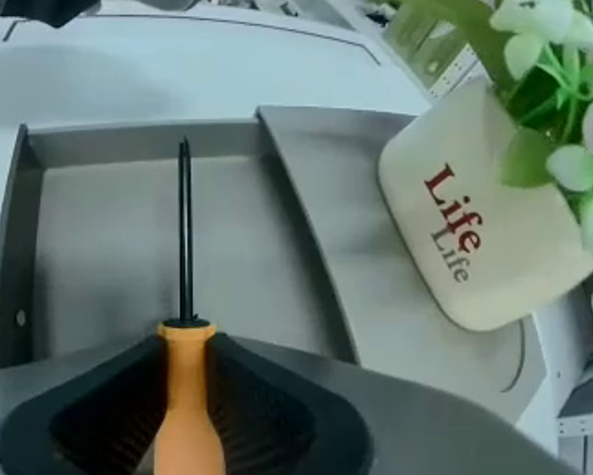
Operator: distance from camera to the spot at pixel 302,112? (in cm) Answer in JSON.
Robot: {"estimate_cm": 17.1}
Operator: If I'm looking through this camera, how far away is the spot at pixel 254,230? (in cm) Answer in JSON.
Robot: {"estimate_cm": 17.0}
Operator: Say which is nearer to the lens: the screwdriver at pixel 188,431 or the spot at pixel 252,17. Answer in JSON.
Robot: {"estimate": "screwdriver at pixel 188,431"}
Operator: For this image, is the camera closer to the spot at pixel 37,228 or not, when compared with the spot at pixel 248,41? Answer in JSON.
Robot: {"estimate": true}
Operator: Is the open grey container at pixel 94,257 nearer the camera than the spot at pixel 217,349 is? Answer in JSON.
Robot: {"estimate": false}
